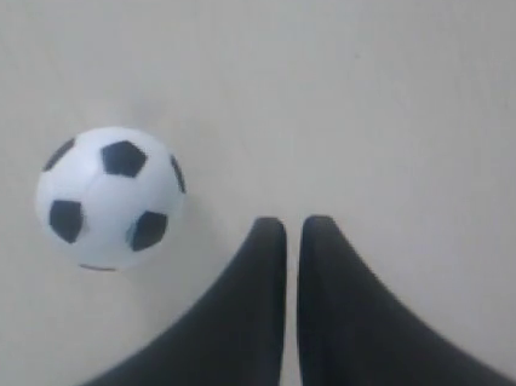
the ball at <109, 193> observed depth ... 133mm
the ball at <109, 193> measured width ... 33mm
